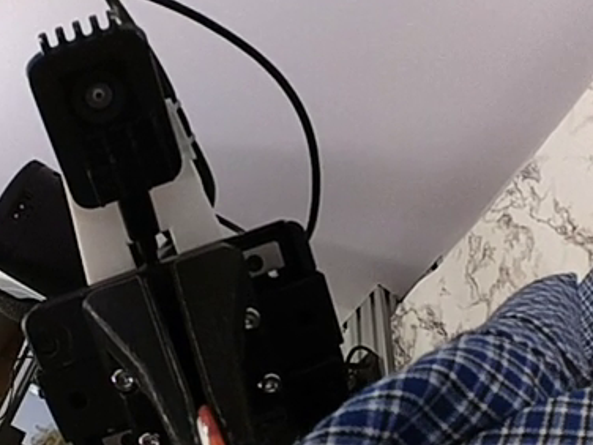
**How far away does the spot at [290, 14] sit from the point where this was shot in millimeters? Answer in JSON.**
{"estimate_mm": 544}

**Quick one: depth of the spot at [415, 346] in millimeters? Answer in JSON.**
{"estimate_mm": 528}

**what depth is the spot at [344, 43] at
Answer in millimeters. Answer in JSON.**
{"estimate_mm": 555}

**Which of the two, the spot at [205, 325] or the spot at [232, 261], is further from the camera? Answer in JSON.**
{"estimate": "spot at [232, 261]"}

